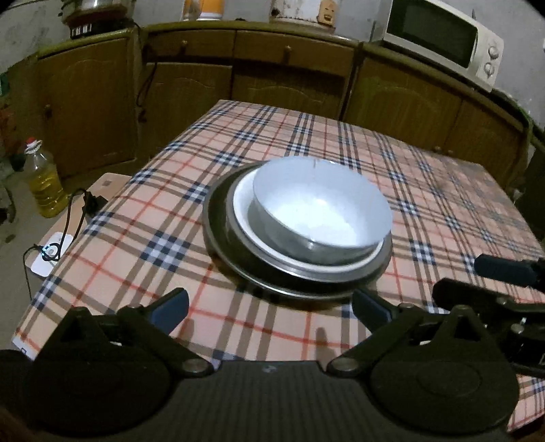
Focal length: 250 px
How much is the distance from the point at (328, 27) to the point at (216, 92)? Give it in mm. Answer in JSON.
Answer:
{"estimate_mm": 489}
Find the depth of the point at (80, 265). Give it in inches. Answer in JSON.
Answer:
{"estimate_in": 7.3}
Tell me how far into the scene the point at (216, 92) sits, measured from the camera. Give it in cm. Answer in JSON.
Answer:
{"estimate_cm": 77.2}
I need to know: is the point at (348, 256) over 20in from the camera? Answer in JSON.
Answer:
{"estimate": false}
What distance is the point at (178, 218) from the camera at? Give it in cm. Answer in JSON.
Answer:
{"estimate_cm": 26.7}
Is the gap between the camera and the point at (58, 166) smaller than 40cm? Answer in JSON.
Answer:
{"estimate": false}
